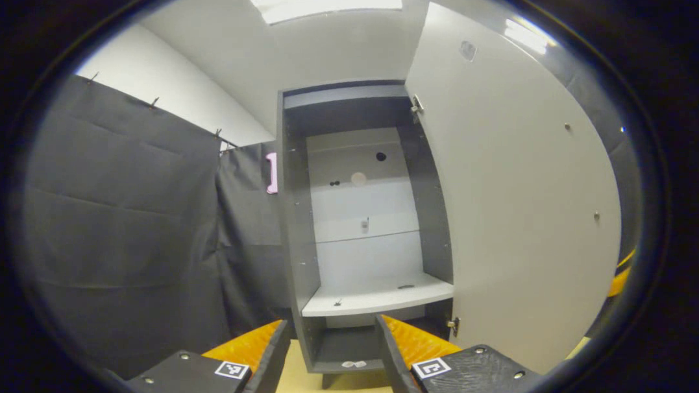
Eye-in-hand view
- Say whether the cabinet @ (x=358, y=235) sits closer to the lens than the spot at (x=413, y=85) does.
- no
- how far away is the spot at (x=328, y=347) from the camera in this shot
- about 46.9 cm
- How far is the spot at (x=413, y=85) located from the cabinet @ (x=358, y=235)?
- about 56.5 cm
- please estimate depth for the spot at (x=433, y=313)
- about 53.0 cm
- How far does the spot at (x=381, y=109) lie from the point of view of this shot?
- about 62.6 cm
- How far is it from the spot at (x=350, y=301) over to the spot at (x=430, y=139)?
- about 49.3 cm
- Looking at this photo, is the spot at (x=350, y=301) farther from the camera than the spot at (x=162, y=296)?
- no
- From the camera, how far is the spot at (x=430, y=139)?
- about 49.1 cm
